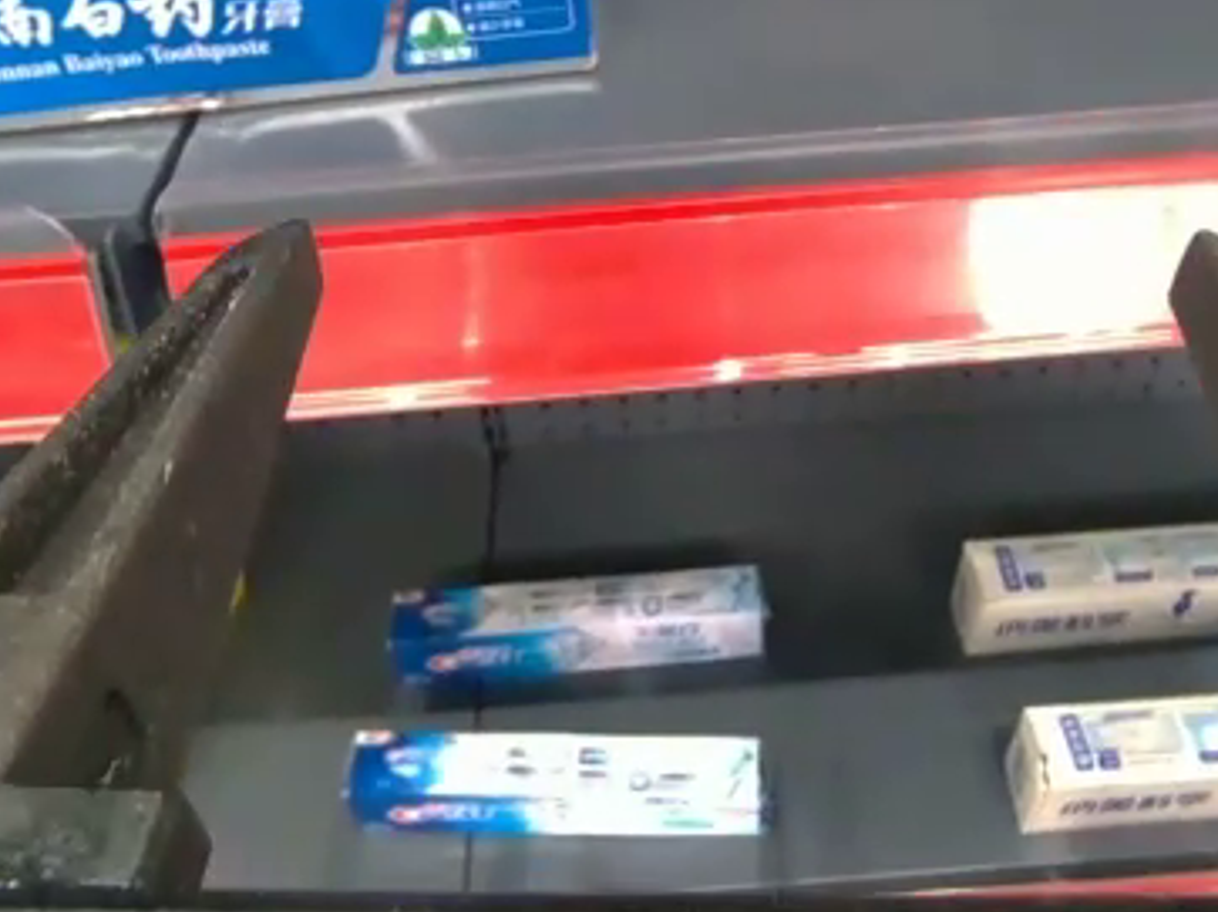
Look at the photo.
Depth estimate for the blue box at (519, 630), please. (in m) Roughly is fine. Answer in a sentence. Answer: Looking through the camera, the blue box at (519, 630) is about 0.61 m away.
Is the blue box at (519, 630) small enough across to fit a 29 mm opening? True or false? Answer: False.
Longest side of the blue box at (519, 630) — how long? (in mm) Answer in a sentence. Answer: The longest measurement of the blue box at (519, 630) is around 210 mm.
